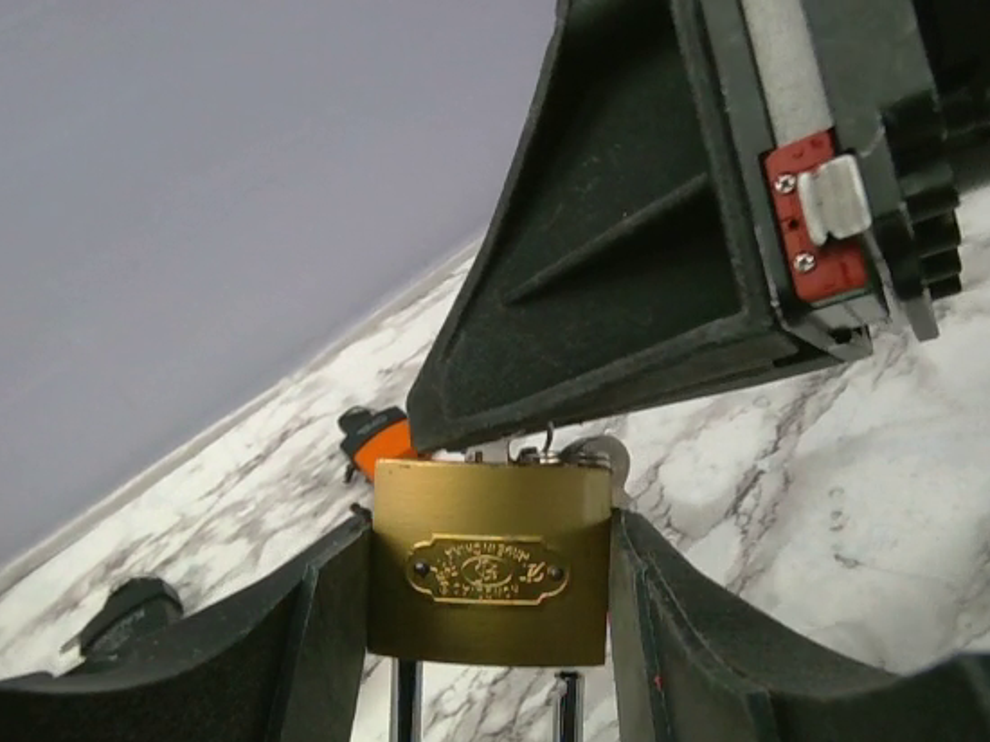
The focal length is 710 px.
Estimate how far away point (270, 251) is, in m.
0.596
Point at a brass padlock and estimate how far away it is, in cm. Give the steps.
Position in the image: (492, 553)
Opposite edges: (374, 554), (608, 563)
Span in pixels = sqrt((608 - 374)^2 + (563 - 554)^2) = 234 px
True span ≈ 4.6 cm
Distance from the camera = focal length * true span / span in pixels = 710 * 4.6 / 234 = 14.0 cm
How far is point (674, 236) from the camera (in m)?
0.111
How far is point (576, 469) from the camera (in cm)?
14.0
